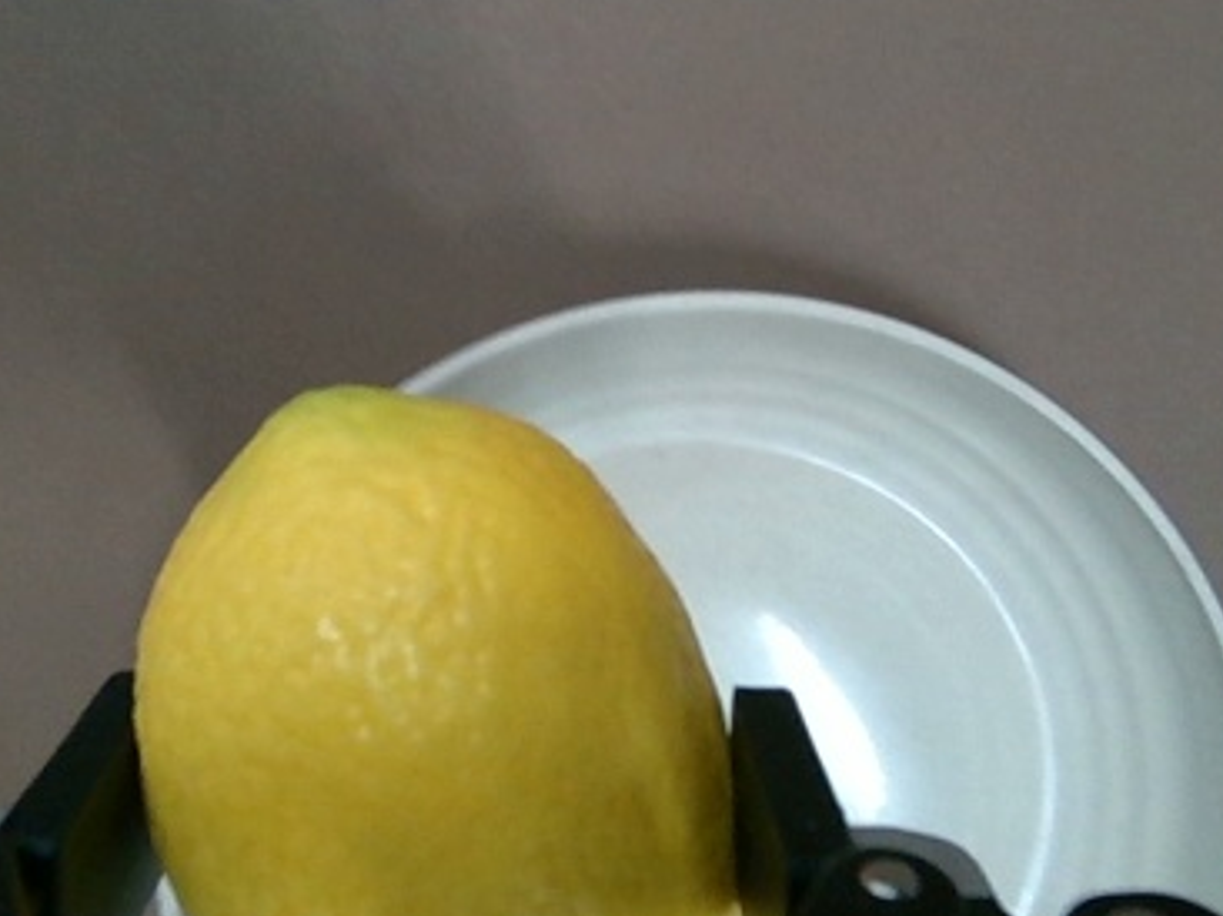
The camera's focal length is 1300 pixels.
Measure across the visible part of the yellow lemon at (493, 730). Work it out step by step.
True size: about 6.3 cm
Edges: (135, 730), (723, 730)
Size in pixels = 723 - 135 = 588 px
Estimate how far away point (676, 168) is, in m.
0.25
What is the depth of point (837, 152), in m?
0.25
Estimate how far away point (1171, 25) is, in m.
0.25
